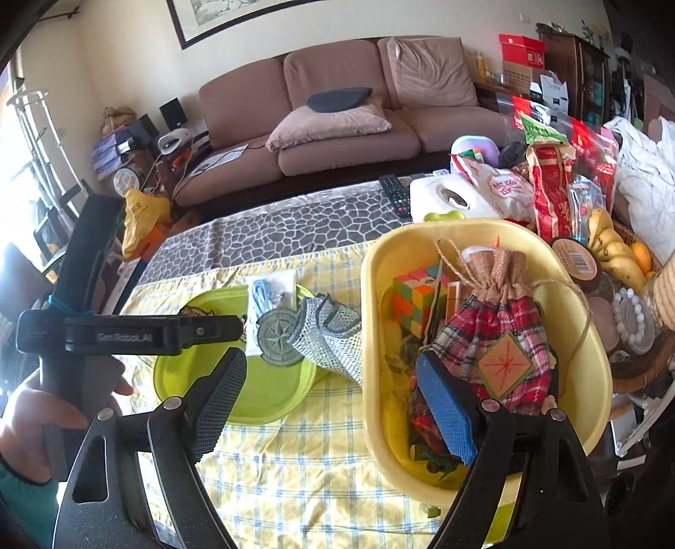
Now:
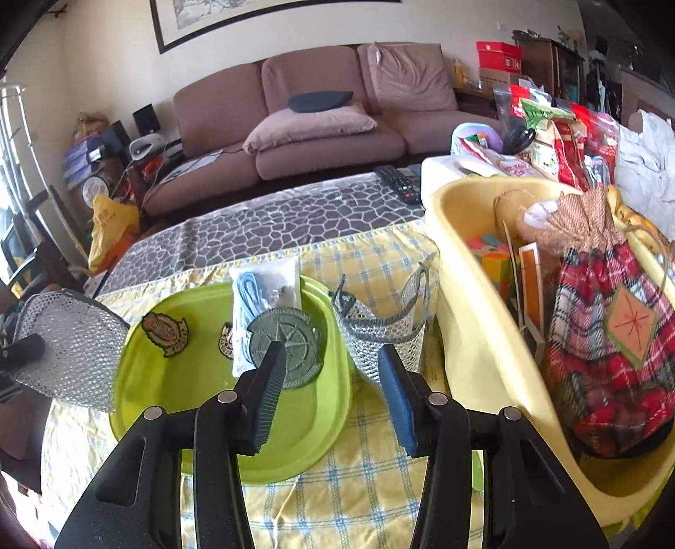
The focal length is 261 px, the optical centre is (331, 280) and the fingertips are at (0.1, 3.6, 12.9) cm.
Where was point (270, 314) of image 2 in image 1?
[273, 313]
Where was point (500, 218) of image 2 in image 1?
[441, 256]
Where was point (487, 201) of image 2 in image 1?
[431, 241]
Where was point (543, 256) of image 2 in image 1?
[463, 293]
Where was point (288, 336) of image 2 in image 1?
[285, 329]
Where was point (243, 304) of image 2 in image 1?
[255, 304]
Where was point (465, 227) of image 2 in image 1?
[411, 261]
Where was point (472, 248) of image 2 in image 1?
[411, 279]
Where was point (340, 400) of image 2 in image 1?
[308, 380]
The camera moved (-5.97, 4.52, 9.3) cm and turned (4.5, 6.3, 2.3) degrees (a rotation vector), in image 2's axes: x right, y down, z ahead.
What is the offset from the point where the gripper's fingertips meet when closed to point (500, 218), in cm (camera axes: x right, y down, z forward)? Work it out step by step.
Match in image 1: (441, 256)
Lens distortion: too large to triangulate
Estimated depth ≈ 19.8 cm
Right of the camera ≈ 15.5 cm
Down from the camera ≈ -5.7 cm
Offset = (right, down, depth) - fingertips = (15.5, -5.7, 19.8) - (0.1, 3.6, 12.9) = (15.4, -9.3, 6.9) cm
Would closing now pinch that exact spot? no
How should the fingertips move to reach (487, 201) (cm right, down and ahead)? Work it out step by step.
Match in image 1: (431, 241)
Lens distortion: too large to triangulate
Estimated depth ≈ 19.2 cm
Right of the camera ≈ 13.8 cm
Down from the camera ≈ -7.0 cm
Offset = (right, down, depth) - fingertips = (13.8, -7.0, 19.2) - (0.1, 3.6, 12.9) = (13.7, -10.6, 6.3) cm
Would closing now pinch that exact spot? no
